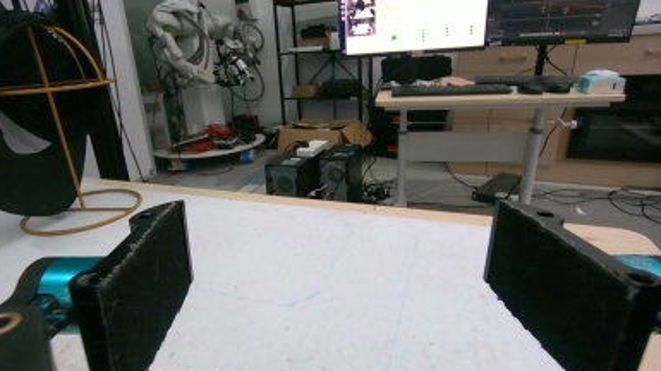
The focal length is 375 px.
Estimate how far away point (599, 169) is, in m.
2.134
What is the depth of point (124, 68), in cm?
218.6
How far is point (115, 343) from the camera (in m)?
0.065
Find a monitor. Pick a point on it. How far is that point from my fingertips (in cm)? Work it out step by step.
Where the fingertips would meet: at (328, 221), depth ≈ 11.2 cm
Monitor: at (415, 21), depth ≈ 158.6 cm
Forward = object depth − fingertip depth = 158.6 − 11.2 = 147.4 cm
Right of the fingertips ≈ 49.1 cm
Down from the fingertips ≈ -76.9 cm
Total distance = √(forward² + right² + down²) = √(147.4² + 49.1² + (-76.9)²) = 173.4 cm
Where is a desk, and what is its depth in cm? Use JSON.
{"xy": [491, 102], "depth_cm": 130.5}
